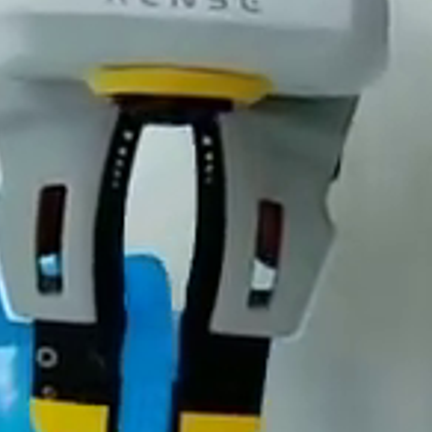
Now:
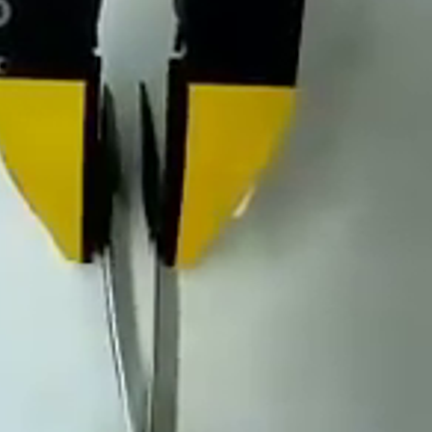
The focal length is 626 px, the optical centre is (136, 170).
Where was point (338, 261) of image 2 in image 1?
[424, 392]
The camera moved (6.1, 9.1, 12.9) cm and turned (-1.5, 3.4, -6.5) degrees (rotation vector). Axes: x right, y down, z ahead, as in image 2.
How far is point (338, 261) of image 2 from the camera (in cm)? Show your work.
In image 1: (424, 392)
Lens distortion: too large to triangulate
Depth ≈ 14.4 cm
